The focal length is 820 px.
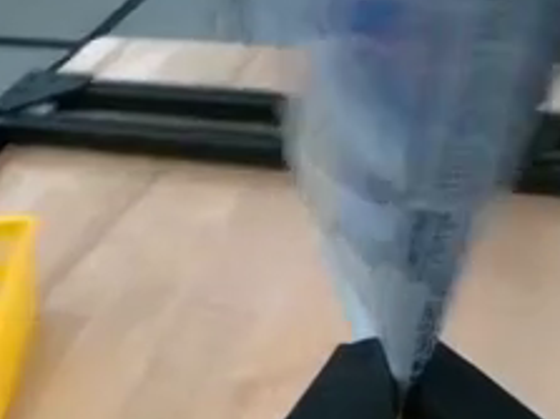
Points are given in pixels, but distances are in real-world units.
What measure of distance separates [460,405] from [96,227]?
0.470 meters

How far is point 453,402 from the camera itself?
82 millimetres

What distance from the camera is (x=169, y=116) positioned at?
61.6cm

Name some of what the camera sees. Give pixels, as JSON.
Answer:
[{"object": "small white tube", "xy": [435, 58]}]

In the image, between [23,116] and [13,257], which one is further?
[23,116]

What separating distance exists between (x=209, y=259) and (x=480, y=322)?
0.166m

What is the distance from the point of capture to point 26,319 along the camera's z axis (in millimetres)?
437

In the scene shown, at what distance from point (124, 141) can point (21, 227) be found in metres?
0.162

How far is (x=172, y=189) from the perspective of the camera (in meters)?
0.558

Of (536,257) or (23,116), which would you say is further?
(23,116)

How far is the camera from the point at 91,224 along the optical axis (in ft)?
1.757

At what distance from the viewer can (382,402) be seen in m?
0.083

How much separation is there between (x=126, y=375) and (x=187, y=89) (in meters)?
0.278

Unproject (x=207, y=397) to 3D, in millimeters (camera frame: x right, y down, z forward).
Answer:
(-36, 94, 406)

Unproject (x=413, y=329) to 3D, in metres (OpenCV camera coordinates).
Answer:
(0.015, 0.014, 0.094)

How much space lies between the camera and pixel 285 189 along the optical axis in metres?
0.543

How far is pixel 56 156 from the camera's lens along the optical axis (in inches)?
23.92
